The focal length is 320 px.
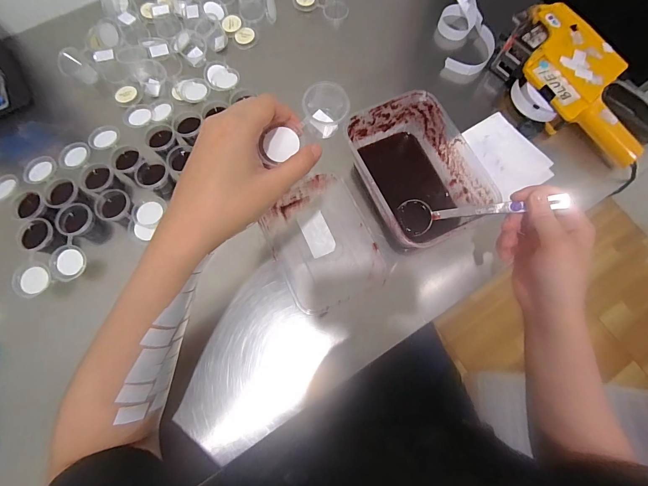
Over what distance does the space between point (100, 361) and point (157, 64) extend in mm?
391

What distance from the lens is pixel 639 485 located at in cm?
30.3

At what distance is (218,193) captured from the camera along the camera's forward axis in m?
0.213

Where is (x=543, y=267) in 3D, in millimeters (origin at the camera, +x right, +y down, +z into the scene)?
(199, 23, 286)

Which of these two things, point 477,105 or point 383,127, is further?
point 477,105

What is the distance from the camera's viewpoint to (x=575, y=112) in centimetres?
40.2

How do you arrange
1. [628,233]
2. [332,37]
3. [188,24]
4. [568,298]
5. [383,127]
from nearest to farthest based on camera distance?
[568,298], [383,127], [188,24], [332,37], [628,233]

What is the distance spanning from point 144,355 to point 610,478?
17.88 inches

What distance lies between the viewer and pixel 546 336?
30.3cm

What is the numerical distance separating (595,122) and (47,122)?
0.738m

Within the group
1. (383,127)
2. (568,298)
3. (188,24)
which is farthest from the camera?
(188,24)

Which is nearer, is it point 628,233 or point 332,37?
point 332,37

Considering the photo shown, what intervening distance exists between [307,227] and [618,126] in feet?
1.326

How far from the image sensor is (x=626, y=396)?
2.414 ft

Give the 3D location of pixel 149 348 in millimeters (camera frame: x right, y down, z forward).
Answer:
(-132, 80, 239)

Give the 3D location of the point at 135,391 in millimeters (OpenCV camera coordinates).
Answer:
(-150, 118, 251)

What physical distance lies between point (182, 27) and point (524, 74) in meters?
0.483

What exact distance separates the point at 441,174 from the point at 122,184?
0.406 m

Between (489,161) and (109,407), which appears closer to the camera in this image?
(109,407)

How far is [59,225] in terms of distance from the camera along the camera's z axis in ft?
1.204

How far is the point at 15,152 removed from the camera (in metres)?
0.447

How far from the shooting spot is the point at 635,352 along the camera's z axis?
3.302 feet

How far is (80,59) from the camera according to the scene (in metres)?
0.435
